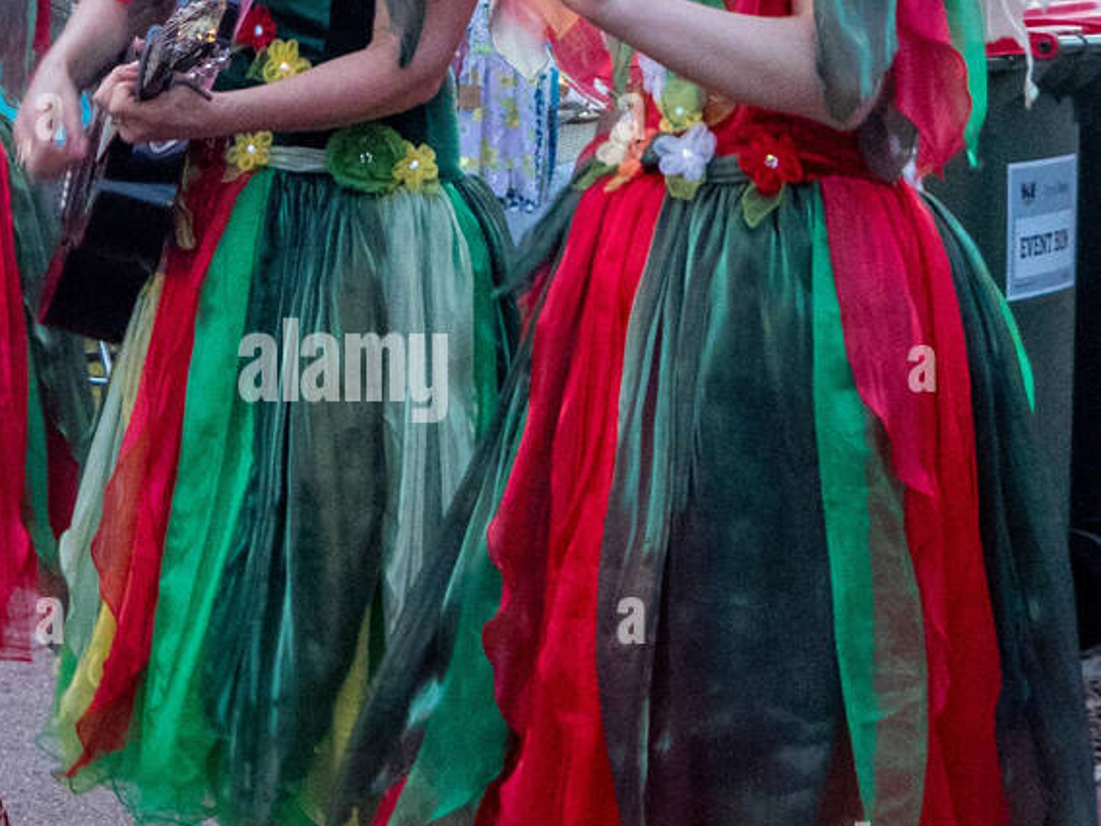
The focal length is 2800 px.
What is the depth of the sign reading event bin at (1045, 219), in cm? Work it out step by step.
Edge pixels: (1042, 158), (1041, 299)
Physical size ≈ 28.3 cm
Size in the image = sqrt((1042 - 1041)^2 + (299 - 158)^2) = 141 px
Depth = focal length * physical size / size in the image = 2800 * 28.3 / 141 = 562.0 cm
